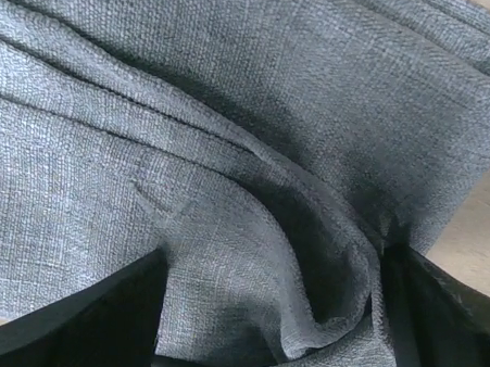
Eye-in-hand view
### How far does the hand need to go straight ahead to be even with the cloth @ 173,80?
1.6 cm.

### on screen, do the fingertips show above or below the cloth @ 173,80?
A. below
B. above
A.

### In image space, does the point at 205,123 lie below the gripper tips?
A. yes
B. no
B.

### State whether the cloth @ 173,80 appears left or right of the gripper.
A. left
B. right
A.

